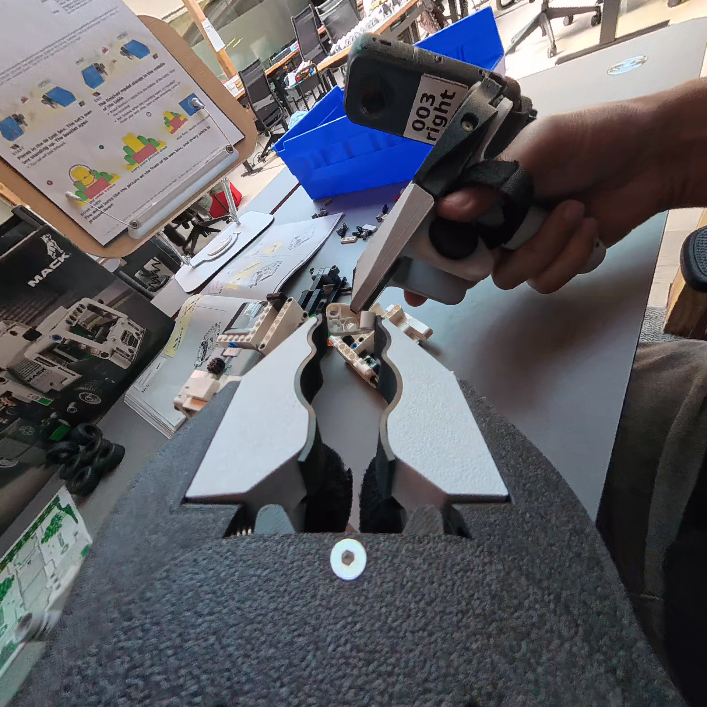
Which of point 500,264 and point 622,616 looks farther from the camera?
point 500,264

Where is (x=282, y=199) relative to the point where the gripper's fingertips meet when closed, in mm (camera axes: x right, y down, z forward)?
(-154, -320, 489)

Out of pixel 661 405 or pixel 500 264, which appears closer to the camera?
pixel 500 264

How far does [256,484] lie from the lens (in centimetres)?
6.5

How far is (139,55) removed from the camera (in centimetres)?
44.6

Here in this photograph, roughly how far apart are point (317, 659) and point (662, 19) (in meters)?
3.45

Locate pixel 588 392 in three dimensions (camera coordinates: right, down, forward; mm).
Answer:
(135, 23, 170)

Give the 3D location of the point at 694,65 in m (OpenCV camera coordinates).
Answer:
(0.337, -0.285, 0.293)

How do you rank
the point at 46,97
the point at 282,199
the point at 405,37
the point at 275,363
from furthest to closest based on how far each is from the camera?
the point at 405,37 → the point at 282,199 → the point at 46,97 → the point at 275,363

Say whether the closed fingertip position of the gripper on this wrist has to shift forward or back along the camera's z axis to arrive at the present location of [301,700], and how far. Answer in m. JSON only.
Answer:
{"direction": "back", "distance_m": 0.116}

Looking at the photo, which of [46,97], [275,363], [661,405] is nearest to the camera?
[275,363]

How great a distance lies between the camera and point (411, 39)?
301.5 centimetres

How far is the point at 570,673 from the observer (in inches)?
1.53

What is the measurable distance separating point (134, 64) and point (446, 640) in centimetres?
70.8

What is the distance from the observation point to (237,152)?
0.49 meters

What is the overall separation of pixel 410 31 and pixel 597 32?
175.3cm

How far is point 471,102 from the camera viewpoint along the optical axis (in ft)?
0.46

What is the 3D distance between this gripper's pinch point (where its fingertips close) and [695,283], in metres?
0.28

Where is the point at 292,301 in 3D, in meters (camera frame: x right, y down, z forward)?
(-0.051, -0.044, 0.251)

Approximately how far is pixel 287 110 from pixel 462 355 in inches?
222.08

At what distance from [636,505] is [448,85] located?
0.36 meters

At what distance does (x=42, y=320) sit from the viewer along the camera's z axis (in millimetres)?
357

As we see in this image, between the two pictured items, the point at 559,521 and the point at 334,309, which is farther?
the point at 334,309

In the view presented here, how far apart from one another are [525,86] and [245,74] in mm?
5067

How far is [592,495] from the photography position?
14.4 centimetres

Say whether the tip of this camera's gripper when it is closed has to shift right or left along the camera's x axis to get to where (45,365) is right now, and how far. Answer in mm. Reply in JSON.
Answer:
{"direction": "left", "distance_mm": 378}

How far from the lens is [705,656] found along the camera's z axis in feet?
0.58
